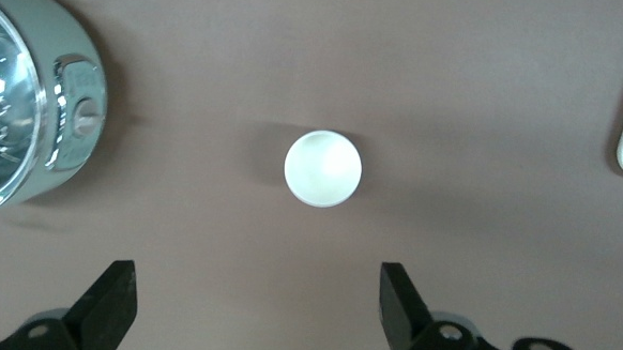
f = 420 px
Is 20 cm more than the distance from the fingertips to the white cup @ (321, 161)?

no

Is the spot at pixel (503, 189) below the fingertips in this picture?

no

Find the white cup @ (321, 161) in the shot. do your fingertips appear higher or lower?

lower

